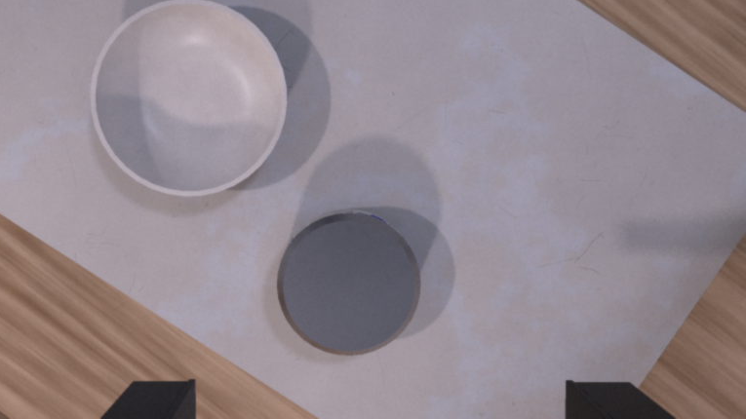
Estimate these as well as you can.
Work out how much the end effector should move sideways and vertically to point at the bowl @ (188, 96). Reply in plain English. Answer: Correction is 4.0 inches left and 3.7 inches up.
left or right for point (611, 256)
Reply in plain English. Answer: Right for point (611, 256).
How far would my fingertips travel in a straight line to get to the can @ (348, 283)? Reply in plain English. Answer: Around 8.2 inches to the can @ (348, 283).
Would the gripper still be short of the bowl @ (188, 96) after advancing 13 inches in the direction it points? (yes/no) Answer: No.
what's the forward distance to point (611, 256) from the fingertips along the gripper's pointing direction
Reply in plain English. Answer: 9.6 inches ahead.
